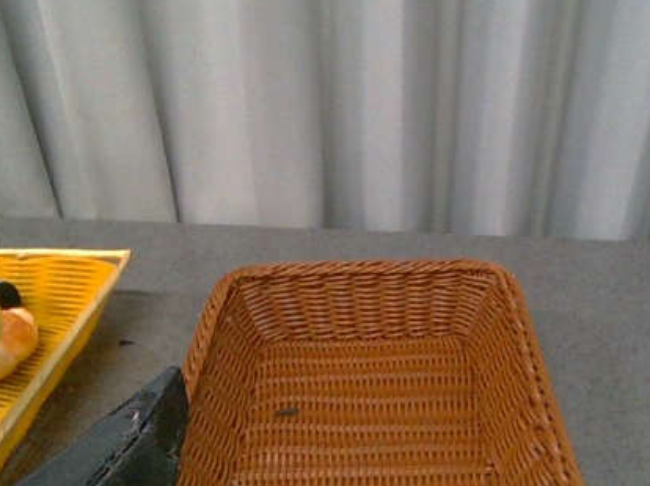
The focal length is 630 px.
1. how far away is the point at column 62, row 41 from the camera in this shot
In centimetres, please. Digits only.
63.6
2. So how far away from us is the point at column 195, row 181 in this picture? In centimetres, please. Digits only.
73.7
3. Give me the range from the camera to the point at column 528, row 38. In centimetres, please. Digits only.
59.4
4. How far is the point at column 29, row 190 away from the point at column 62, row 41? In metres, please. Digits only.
0.206
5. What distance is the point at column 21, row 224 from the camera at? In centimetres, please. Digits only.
77.4
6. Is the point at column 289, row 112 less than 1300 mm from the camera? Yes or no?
Yes
